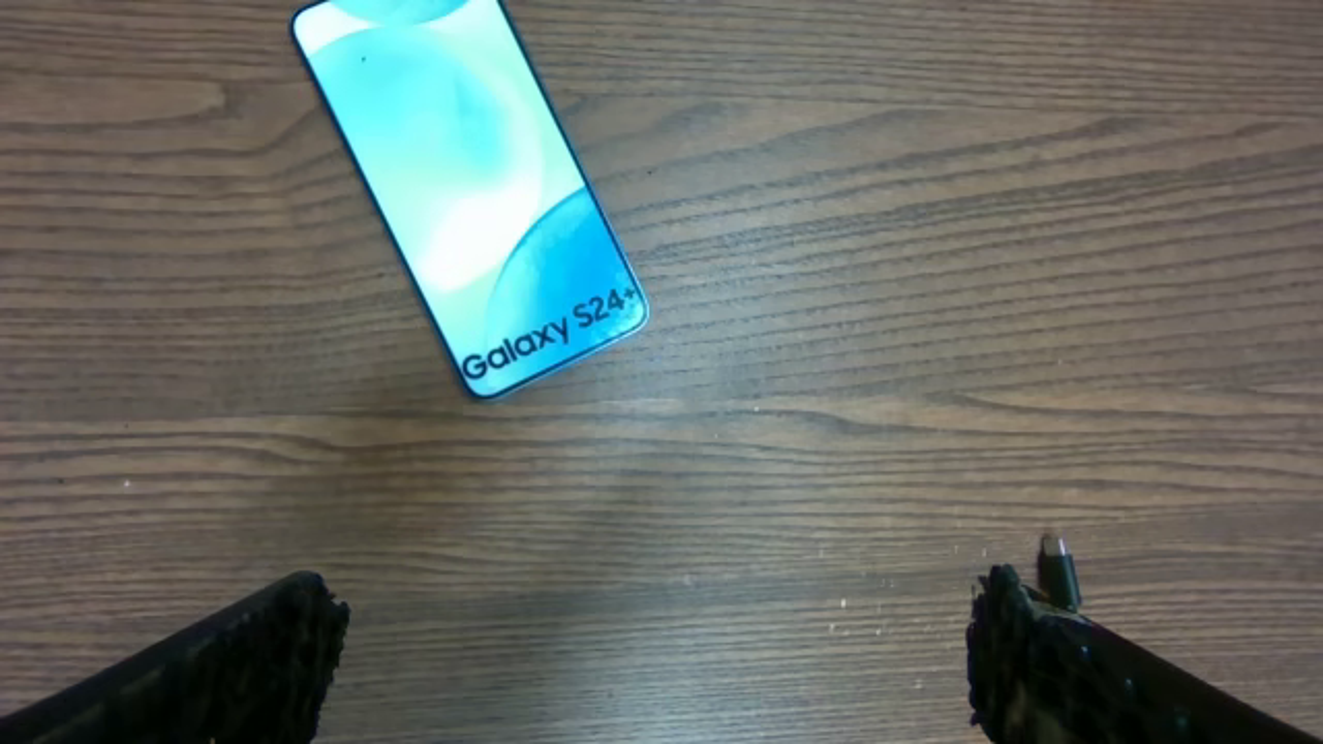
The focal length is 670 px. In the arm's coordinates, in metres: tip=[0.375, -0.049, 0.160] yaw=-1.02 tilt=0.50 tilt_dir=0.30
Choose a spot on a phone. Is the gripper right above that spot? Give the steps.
Phone: pixel (466, 197)
Where the gripper would land: (600, 472)
Offset right in the image ≈ -0.052 m
Offset up in the image ≈ 0.102 m
Image right, in the arm's axes = (cos(yaw), sin(yaw)) = (cos(-1.02), sin(-1.02)) = (0.523, -0.852)
Image up, in the arm's axes = (-sin(yaw), cos(yaw)) = (0.852, 0.523)
Move = offset right × image right + offset up × image up = -0.052 × (0.523, -0.852) + 0.102 × (0.852, 0.523) = (0.060, 0.098) m
Goal = tip + move = (0.375, -0.049) + (0.060, 0.098) = (0.435, 0.049) m
Distance to move = √(0.060² + 0.098²) = 0.115 m
Lined up (within 0.02 m)? 0.115 ≥ 0.02, so no
